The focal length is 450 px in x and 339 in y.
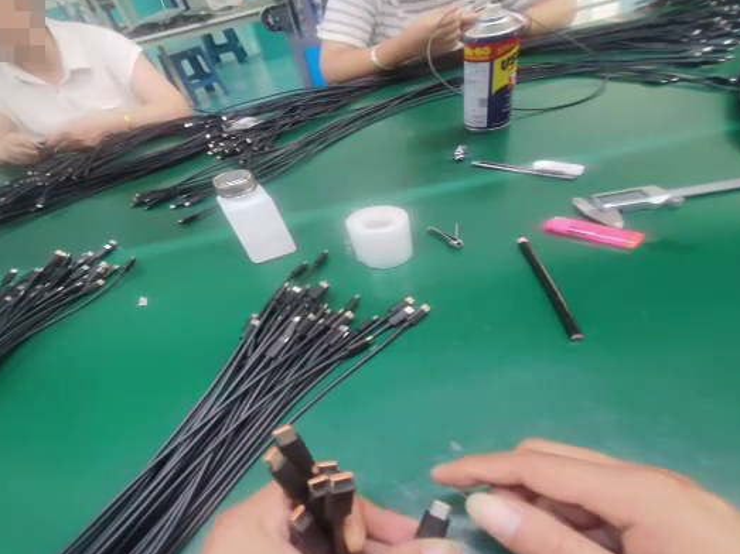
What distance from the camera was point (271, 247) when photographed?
48.9 cm

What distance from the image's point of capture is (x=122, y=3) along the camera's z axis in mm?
2794

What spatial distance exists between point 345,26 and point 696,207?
911 millimetres

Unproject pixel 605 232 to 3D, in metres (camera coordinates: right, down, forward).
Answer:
(0.222, -0.056, 0.465)

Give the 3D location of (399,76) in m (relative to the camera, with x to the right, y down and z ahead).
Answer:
(0.056, -0.548, 0.948)

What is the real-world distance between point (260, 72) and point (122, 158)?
5116 mm

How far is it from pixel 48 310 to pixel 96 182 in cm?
41.5

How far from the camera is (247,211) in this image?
1.492 ft

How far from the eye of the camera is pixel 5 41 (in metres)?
0.760

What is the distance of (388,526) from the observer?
205 mm

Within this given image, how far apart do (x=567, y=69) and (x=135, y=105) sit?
909mm

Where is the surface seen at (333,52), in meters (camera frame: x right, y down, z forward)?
(-0.083, -0.638, 0.965)

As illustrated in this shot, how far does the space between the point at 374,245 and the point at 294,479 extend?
0.308 meters

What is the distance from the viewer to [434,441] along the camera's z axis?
0.310 metres

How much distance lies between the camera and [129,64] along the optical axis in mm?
958

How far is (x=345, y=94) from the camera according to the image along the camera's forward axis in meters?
0.894

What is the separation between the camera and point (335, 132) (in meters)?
0.762

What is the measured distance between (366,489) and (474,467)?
4.52 inches
